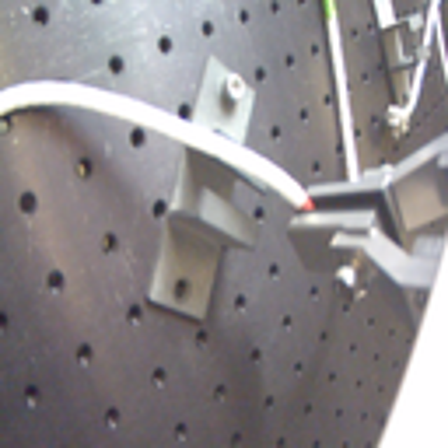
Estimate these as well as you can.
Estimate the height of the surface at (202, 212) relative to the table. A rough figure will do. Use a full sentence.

The surface at (202, 212) is 28mm above the table.

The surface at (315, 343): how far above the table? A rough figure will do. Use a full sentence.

Measured up from the table, the surface at (315, 343) is at 0mm.

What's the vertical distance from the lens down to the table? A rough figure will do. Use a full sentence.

The camera is 140mm above the table.

